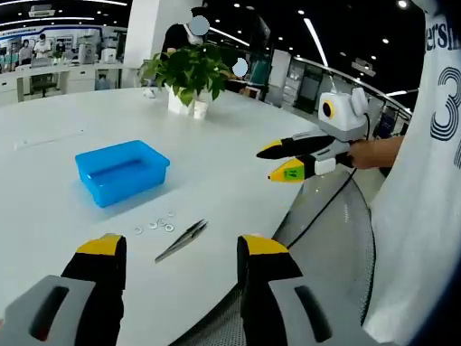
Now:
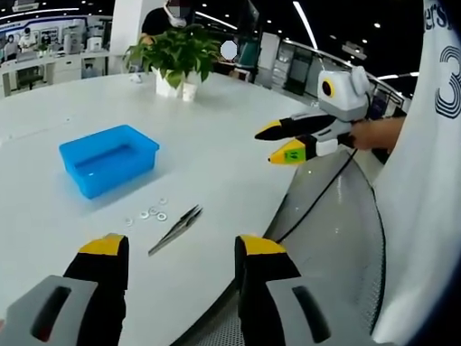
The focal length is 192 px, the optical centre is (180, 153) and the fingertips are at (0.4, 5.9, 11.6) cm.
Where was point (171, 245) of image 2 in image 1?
[177, 254]
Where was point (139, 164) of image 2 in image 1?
[150, 178]
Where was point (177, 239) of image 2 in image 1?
[183, 249]
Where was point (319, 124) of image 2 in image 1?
[319, 144]
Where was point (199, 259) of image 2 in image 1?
[202, 268]
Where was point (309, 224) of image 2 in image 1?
[308, 241]
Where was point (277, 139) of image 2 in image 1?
[278, 158]
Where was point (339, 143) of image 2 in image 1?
[337, 162]
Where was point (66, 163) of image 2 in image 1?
[81, 172]
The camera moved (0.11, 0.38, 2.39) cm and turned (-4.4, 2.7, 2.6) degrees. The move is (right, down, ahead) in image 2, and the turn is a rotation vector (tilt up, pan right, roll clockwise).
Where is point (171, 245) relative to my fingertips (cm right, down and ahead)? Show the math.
Same point in image 1: (177, 254)
Lens distortion: too large to triangulate
Depth by eye ≈ 24.3 cm
Right of the camera ≈ -1.2 cm
Down from the camera ≈ 12.7 cm
Offset = (right, down, depth) - fingertips = (-1.2, 12.7, 24.3) - (0.4, 5.9, 11.6) = (-1.6, 6.8, 12.7) cm
Is that point where the fingertips would close? no
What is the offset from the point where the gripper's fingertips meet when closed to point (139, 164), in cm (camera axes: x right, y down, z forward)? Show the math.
Same point in image 1: (150, 178)
Lens distortion: small
Corrected for the turn = (150, 178) rotated by (4.4, -2.7, -2.6) degrees = (142, 165)
Disparity in x = 142 - 139 = 3 px, too small to triangulate
Depth by eye ≈ 34.4 cm
Right of the camera ≈ -7.5 cm
Down from the camera ≈ 2.2 cm
Offset = (right, down, depth) - fingertips = (-7.5, 2.2, 34.4) - (0.4, 5.9, 11.6) = (-7.9, -3.7, 22.8) cm
Is that point where the fingertips would close? no
